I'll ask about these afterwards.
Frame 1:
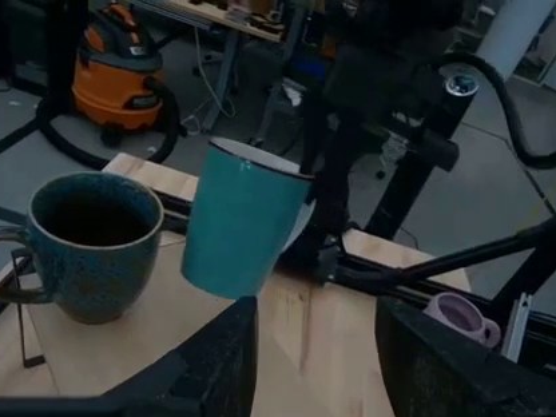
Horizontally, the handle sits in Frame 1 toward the left.
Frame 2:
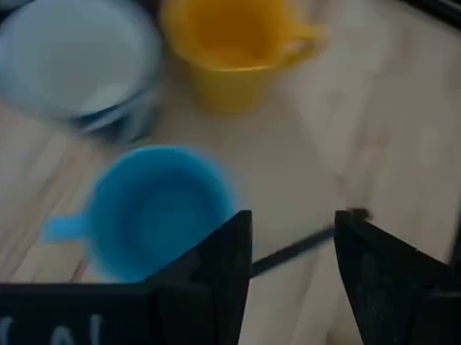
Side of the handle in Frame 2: right.
